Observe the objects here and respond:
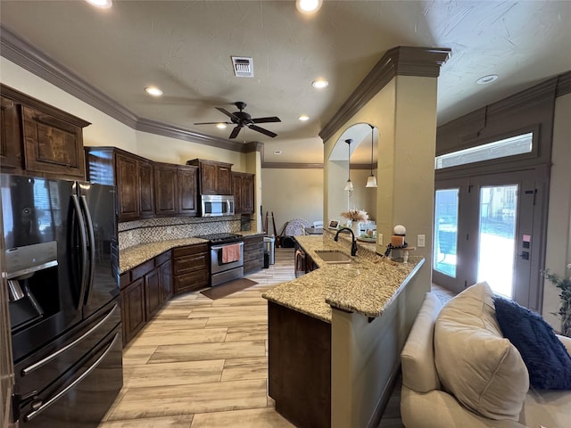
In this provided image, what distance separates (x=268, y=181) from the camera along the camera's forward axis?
26.3 ft

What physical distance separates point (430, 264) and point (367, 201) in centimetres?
630

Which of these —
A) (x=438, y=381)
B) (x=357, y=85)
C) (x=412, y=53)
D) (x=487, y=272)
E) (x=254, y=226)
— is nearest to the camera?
(x=438, y=381)

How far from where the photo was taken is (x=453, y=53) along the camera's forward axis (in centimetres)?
210

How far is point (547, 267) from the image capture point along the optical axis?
2.75 m

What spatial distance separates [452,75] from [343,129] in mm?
1389

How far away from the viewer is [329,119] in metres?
3.85

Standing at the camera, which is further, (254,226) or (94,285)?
(254,226)

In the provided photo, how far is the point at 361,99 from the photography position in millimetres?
2795

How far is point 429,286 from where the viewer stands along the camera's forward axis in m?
2.32

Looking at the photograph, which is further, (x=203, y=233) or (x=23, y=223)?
(x=203, y=233)

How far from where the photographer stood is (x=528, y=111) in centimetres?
290

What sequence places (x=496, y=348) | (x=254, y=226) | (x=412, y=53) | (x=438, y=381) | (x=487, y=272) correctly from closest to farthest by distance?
(x=496, y=348) → (x=438, y=381) → (x=412, y=53) → (x=487, y=272) → (x=254, y=226)

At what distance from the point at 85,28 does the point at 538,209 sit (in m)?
4.96

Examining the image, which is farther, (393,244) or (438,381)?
(393,244)

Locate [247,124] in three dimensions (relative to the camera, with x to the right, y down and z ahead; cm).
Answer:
(-55, -131, 341)

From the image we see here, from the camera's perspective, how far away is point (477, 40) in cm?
193

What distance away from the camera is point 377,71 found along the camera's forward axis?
7.58 ft

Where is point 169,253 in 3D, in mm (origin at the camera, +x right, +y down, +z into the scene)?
(-1828, 623, 3662)

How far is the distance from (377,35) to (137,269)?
132 inches

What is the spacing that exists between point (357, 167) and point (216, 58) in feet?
22.2

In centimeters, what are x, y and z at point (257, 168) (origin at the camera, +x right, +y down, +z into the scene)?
(-68, -109, 562)

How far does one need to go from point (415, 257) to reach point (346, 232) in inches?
57.3
